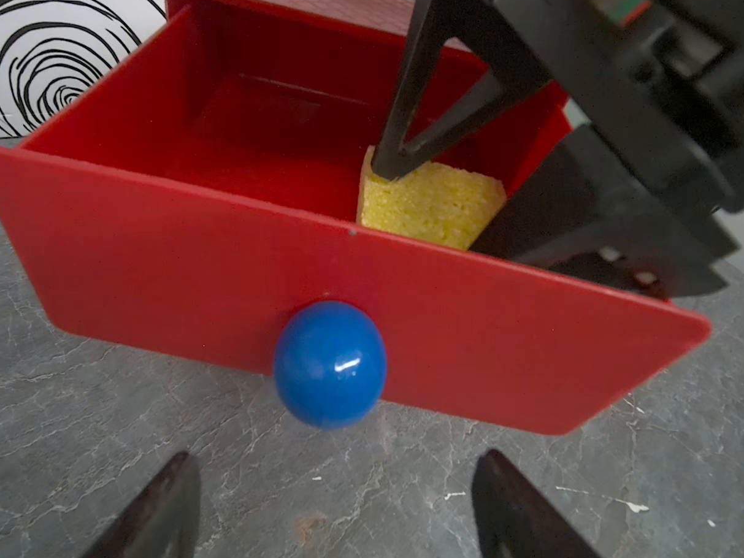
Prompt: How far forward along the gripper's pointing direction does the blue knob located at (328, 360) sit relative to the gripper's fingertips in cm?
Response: approximately 1.4 cm

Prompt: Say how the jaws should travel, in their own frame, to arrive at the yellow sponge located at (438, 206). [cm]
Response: 4.7 cm to the right, 1.4 cm up, 10.9 cm forward

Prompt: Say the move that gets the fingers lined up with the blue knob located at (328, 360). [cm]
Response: 0.2 cm to the left, 1.7 cm up

